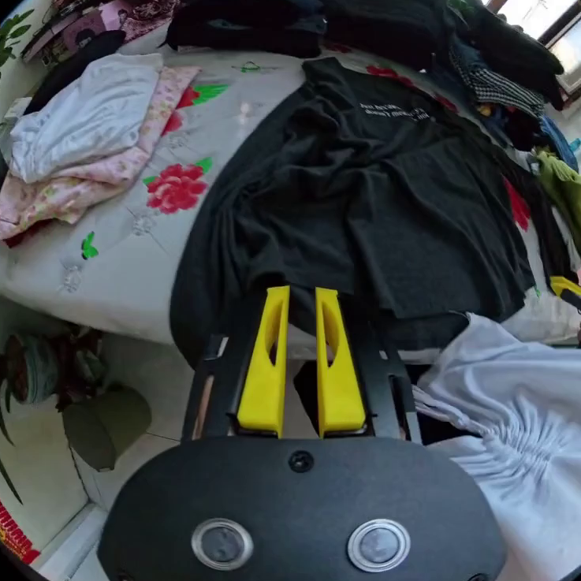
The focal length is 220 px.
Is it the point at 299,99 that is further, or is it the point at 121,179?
the point at 299,99

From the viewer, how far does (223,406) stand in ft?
0.212

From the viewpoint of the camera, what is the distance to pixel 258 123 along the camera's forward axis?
26.9 centimetres

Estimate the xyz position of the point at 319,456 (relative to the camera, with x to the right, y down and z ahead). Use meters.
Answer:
(0.007, 0.042, 0.047)

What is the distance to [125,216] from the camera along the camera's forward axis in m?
0.225

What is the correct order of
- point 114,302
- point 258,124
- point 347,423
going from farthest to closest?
1. point 258,124
2. point 114,302
3. point 347,423

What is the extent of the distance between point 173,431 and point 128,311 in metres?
1.060

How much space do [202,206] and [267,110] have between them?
0.204 meters

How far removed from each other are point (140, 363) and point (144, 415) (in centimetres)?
25.7

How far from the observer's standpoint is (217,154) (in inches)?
10.09

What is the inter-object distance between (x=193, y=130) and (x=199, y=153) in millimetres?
53

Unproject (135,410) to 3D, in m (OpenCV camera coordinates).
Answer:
(-0.696, 0.529, 0.768)

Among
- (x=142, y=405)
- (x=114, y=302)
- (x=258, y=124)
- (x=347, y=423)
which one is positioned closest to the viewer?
(x=347, y=423)

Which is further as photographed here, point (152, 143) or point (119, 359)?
point (119, 359)

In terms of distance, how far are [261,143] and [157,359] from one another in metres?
1.079

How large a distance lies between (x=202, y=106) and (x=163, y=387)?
3.696ft

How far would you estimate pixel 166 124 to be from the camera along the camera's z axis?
0.255m

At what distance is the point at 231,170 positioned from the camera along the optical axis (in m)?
0.240

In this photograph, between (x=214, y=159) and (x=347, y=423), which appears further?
(x=214, y=159)

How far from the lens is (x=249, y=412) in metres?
0.064

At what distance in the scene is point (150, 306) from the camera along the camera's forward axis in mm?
215

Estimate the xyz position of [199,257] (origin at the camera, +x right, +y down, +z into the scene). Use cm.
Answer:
(-9.3, -3.3, 21.3)

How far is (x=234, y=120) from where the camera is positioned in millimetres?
269
